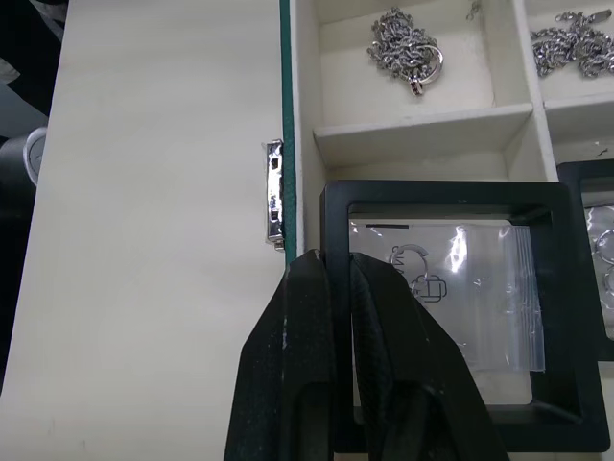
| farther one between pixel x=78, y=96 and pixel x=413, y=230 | pixel x=78, y=96 |
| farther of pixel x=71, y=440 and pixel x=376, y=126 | pixel x=71, y=440 |
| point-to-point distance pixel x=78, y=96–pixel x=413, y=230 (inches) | 9 |
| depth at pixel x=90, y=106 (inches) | 9 |
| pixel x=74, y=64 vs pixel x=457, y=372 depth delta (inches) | 7 |
